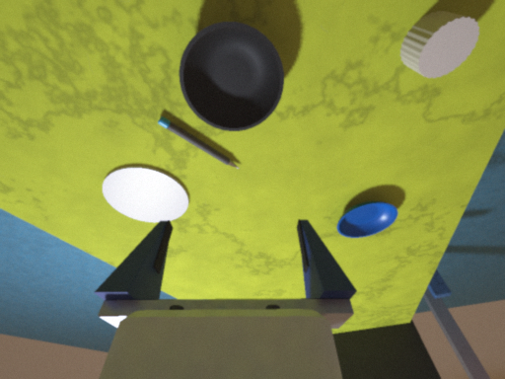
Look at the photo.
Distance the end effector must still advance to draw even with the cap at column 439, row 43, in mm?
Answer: 111 mm
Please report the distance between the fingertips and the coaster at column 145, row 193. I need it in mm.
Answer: 201 mm
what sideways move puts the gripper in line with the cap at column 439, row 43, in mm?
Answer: 143 mm right
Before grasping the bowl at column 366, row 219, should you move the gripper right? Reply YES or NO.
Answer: YES
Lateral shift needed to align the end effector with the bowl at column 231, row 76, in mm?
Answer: 7 mm left
